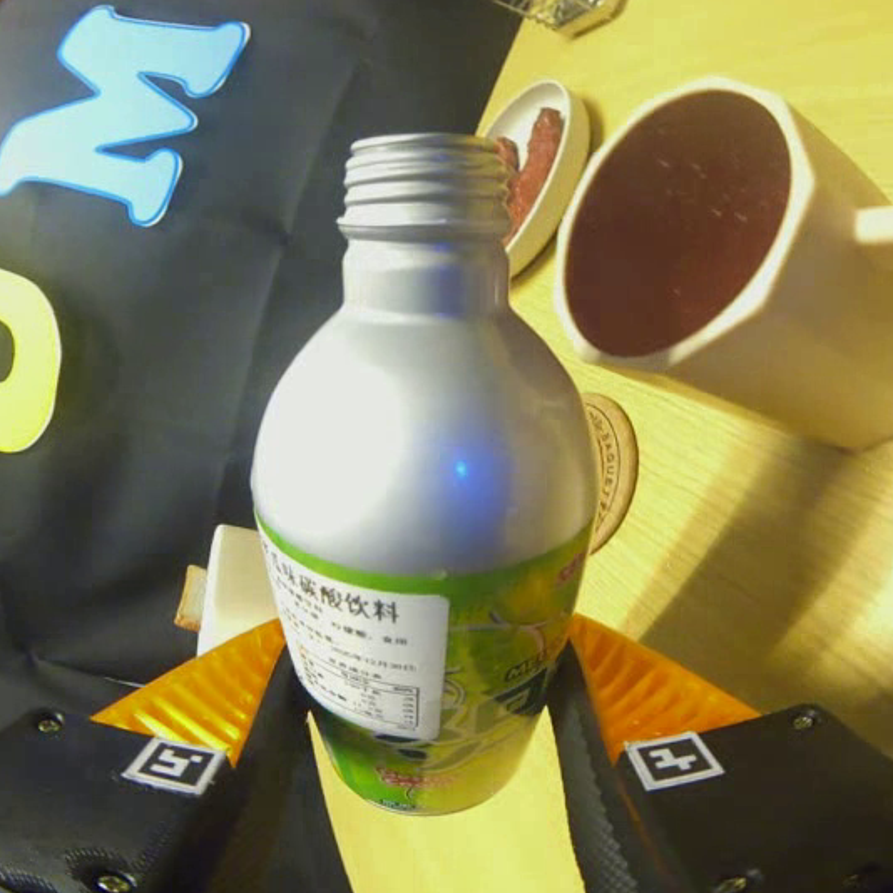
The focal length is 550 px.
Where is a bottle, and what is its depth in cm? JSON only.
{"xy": [423, 482], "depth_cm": 7.5}
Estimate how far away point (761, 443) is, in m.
0.181
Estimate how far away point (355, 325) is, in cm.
8.5
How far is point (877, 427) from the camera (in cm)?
12.3
